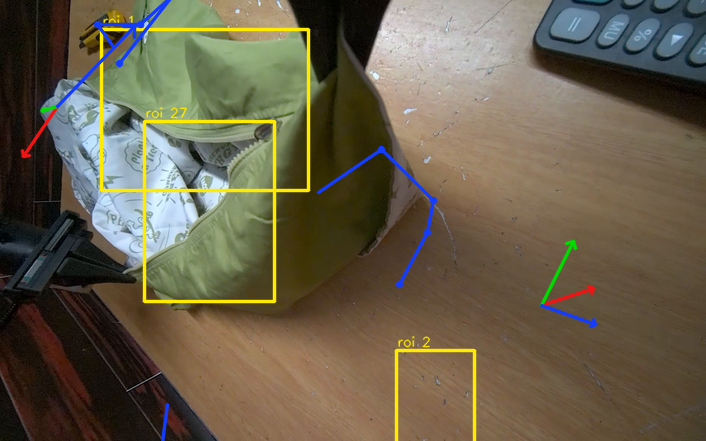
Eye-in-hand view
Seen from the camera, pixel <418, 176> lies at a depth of 22.6cm.
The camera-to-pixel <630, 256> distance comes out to 16.6cm.
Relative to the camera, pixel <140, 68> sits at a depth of 34.2cm.
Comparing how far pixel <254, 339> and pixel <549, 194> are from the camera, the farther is pixel <254, 339>.
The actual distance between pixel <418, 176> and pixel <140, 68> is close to 39.8cm.
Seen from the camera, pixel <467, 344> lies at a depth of 21.7cm.
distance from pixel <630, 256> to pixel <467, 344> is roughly 12.6cm
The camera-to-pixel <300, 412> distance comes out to 31.3cm.
